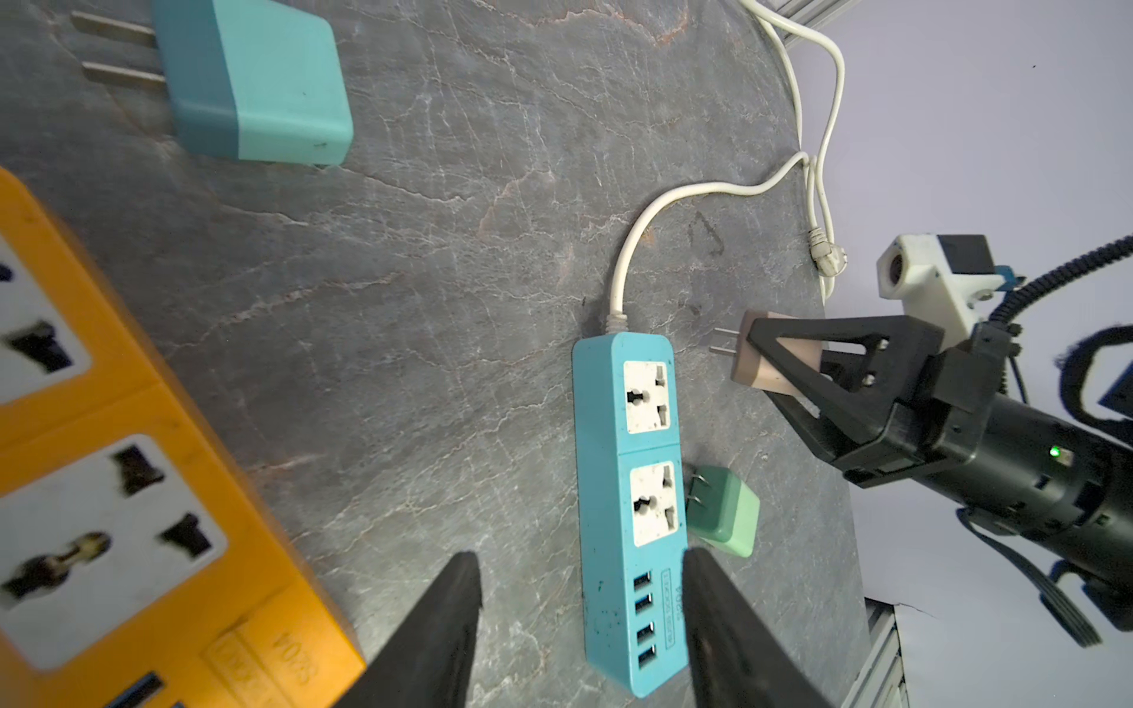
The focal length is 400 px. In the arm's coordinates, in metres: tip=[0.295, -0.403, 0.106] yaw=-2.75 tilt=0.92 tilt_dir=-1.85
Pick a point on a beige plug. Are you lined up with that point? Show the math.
Beige plug: at (753, 372)
Where the gripper would land if it went straight down: (428, 521)
Gap right in the image ~ 0.171 m
Gap up in the image ~ 0.067 m
Image right, in the arm's axes = (cos(yaw), sin(yaw)) = (cos(-2.75), sin(-2.75)) = (-0.924, -0.382)
Image up, in the arm's axes = (-sin(yaw), cos(yaw)) = (0.382, -0.924)
Move = gap right * image right + gap up * image up = 0.171 * (-0.924, -0.382) + 0.067 * (0.382, -0.924) = (-0.132, -0.127) m
Goal = tip + move = (0.295, -0.403) + (-0.132, -0.127) = (0.163, -0.530) m
Distance to move = sqrt((-0.132)**2 + (-0.127)**2) = 0.183 m
Lined up (within 0.02 m)? 0.183 >= 0.02, so no
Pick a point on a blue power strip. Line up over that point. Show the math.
Blue power strip: at (627, 431)
Where the gripper would land if it went straight down: (428, 521)
Gap right in the image ~ 0.083 m
Gap up in the image ~ 0.033 m
Image right, in the arm's axes = (cos(yaw), sin(yaw)) = (cos(-2.75), sin(-2.75)) = (-0.924, -0.382)
Image up, in the arm's axes = (-sin(yaw), cos(yaw)) = (0.382, -0.924)
Move = gap right * image right + gap up * image up = 0.083 * (-0.924, -0.382) + 0.033 * (0.382, -0.924) = (-0.064, -0.062) m
Goal = tip + move = (0.295, -0.403) + (-0.064, -0.062) = (0.231, -0.465) m
Distance to move = sqrt((-0.064)**2 + (-0.062)**2) = 0.089 m
Lined up before moving (within 0.02 m)? 0.089 >= 0.02, so no
